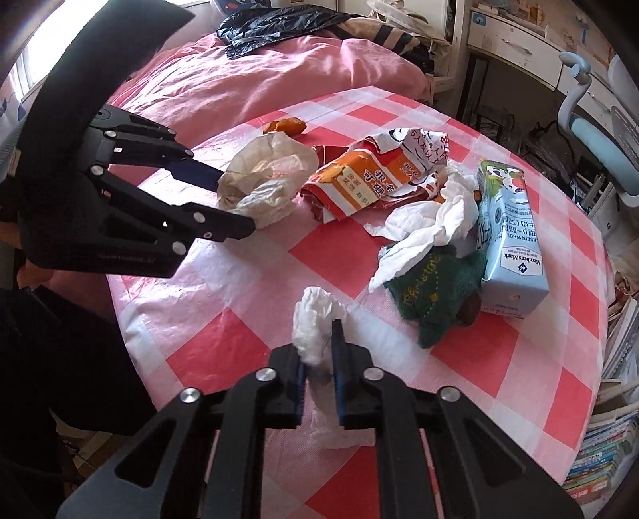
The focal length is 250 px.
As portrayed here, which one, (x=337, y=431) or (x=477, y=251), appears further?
(x=477, y=251)

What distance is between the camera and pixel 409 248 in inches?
4.53

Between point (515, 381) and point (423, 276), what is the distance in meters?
0.098

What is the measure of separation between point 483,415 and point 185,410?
8.9 centimetres

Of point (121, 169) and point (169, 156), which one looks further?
point (121, 169)

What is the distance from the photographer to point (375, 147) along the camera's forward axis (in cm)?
17.8

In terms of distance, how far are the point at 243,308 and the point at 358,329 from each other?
0.068m

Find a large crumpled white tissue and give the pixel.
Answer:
[435,215]

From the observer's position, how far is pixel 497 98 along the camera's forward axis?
0.874 metres

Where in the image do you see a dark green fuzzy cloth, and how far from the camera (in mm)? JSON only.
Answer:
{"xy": [435, 287], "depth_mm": 116}

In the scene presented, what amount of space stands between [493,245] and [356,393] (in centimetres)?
11.4

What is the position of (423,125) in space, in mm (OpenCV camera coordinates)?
(141, -194, 272)

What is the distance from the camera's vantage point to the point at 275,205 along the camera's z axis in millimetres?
145

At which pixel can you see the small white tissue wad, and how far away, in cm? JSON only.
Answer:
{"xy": [315, 327], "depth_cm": 10.6}

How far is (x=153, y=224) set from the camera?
0.091 metres

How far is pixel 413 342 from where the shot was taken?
5.01 inches

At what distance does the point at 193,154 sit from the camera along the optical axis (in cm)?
14.1

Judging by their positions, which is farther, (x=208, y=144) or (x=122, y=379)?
(x=208, y=144)

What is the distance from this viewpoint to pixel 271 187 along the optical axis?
0.470 feet

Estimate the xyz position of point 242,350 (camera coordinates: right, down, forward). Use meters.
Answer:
(-0.043, 0.045, 0.126)
